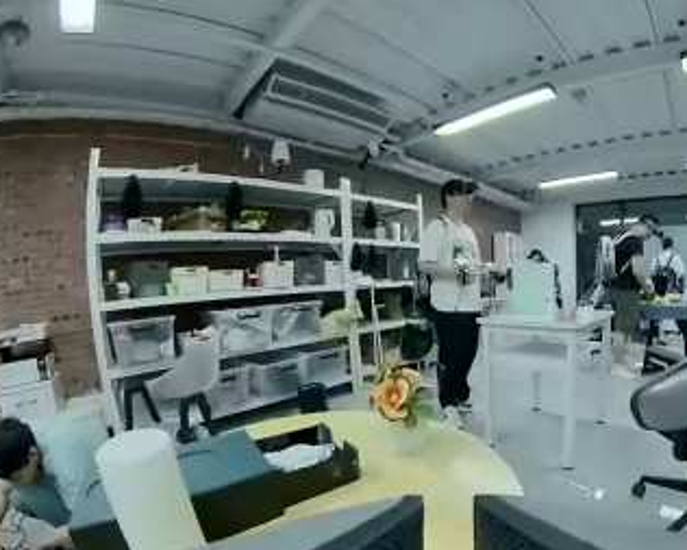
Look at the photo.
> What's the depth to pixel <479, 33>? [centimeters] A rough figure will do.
Depth: 215 centimeters.
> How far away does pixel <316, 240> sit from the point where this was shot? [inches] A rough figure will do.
Pixel <316, 240> sits about 115 inches away.
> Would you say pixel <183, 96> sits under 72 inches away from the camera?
No
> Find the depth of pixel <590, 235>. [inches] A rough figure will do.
Approximately 190 inches.
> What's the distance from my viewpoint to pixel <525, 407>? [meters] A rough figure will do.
Maybe 2.11 meters.
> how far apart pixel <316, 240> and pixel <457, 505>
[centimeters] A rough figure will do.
Approximately 269 centimeters.
